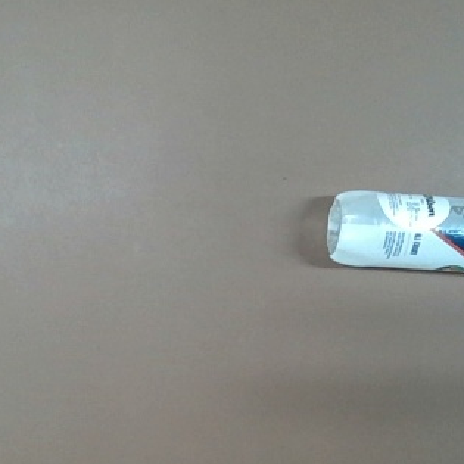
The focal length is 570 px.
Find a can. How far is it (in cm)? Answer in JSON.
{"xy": [404, 232], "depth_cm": 54.3}
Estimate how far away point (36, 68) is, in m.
0.611
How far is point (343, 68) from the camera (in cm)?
59.5
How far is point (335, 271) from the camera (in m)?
0.625
